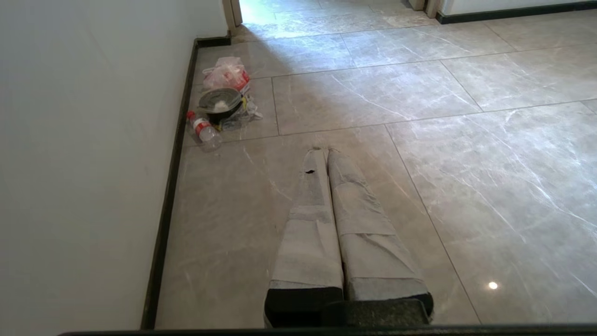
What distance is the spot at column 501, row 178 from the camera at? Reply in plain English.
The depth is 96.8 centimetres.
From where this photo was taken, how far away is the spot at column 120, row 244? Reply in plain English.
It's about 64.8 centimetres away.
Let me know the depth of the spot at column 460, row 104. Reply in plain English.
Estimated at 122.5 centimetres.
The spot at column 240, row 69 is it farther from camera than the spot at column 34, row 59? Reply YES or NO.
YES
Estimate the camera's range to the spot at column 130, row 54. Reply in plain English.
81.3 centimetres from the camera.
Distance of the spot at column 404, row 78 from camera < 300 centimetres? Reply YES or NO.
YES
